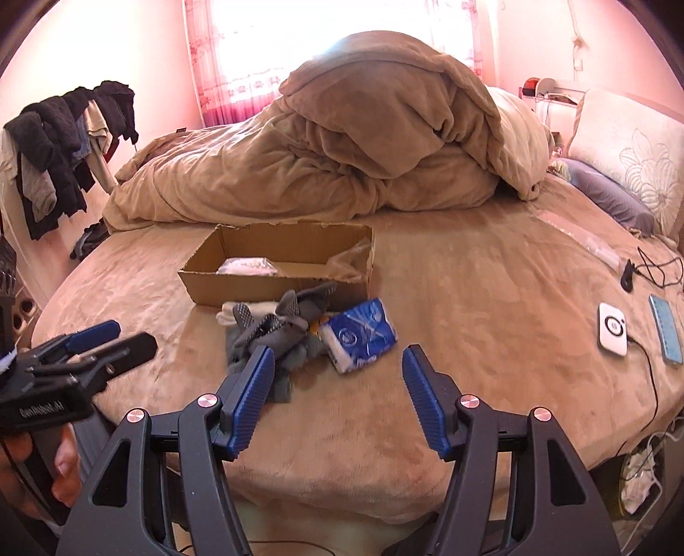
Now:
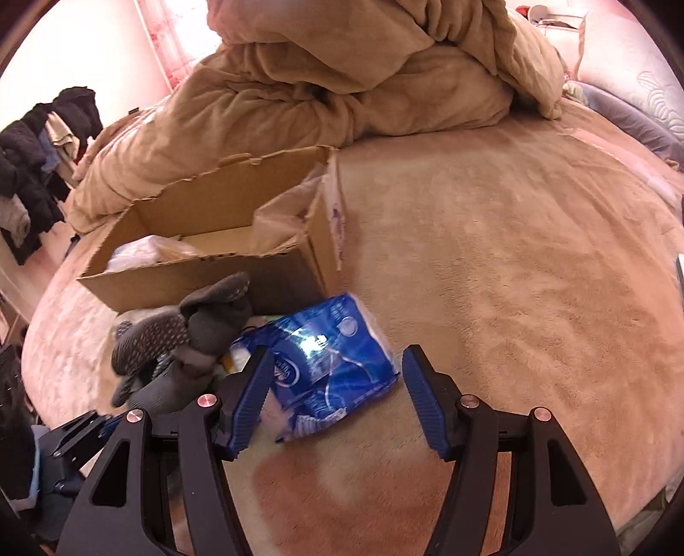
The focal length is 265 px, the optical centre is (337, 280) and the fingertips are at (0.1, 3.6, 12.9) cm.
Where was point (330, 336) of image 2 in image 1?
[370, 321]
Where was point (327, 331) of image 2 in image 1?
[368, 318]
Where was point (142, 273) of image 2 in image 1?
[248, 279]
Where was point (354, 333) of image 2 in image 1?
[380, 320]
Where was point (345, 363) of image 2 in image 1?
[376, 335]
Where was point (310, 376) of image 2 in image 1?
[362, 340]
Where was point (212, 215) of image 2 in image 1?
[284, 251]
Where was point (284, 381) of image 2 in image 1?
[349, 342]
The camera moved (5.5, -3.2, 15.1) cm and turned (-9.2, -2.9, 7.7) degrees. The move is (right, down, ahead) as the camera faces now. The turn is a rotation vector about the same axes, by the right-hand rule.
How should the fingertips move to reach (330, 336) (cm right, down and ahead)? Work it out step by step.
Same point in image 1: (370, 321)
Lens distortion: small
Corrected for the turn = (370, 321) rotated by (9.2, 2.9, -7.7) degrees = (386, 273)
Parallax in y = 273 - 336 = -63 px
Pixels from centre = 273 - 280 = -7 px
Depth = (focal length * move down - pixels from centre * move ahead) / parallax = (265 * (-3.2) - (-7) * 15.1) / (-63) = (-848 - (-105.7)) / (-63) = -742.3 / (-63) = 11.8 cm
Right of the camera = (x - centre x) * depth / focal length = (330 - 337) * 11.8 / 265 = -0.3 cm
Down from the camera = (y - centre y) * depth / focal length = (336 - 280) * 11.8 / 265 = 2.5 cm
From the fingertips = (right, down, depth) - fingertips = (-0.3, 2.5, 11.8) - (0.1, 3.6, 12.9) = (-0.4, -1.1, -1.1) cm
Between the fingers? maybe
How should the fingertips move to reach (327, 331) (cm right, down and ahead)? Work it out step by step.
Same point in image 1: (368, 318)
Lens distortion: small
Corrected for the turn = (368, 318) rotated by (9.2, 2.9, -7.7) degrees = (383, 270)
Parallax in y = 270 - 331 = -61 px
Pixels from centre = 270 - 280 = -10 px
Depth = (focal length * move down - pixels from centre * move ahead) / parallax = (265 * (-3.2) - (-10) * 15.1) / (-61) = (-848 - (-151)) / (-61) = -697 / (-61) = 11.4 cm
Right of the camera = (x - centre x) * depth / focal length = (327 - 337) * 11.4 / 265 = -0.4 cm
Down from the camera = (y - centre y) * depth / focal length = (331 - 280) * 11.4 / 265 = 2.2 cm
From the fingertips = (right, down, depth) - fingertips = (-0.4, 2.2, 11.4) - (0.1, 3.6, 12.9) = (-0.5, -1.4, -1.5) cm
Between the fingers? maybe
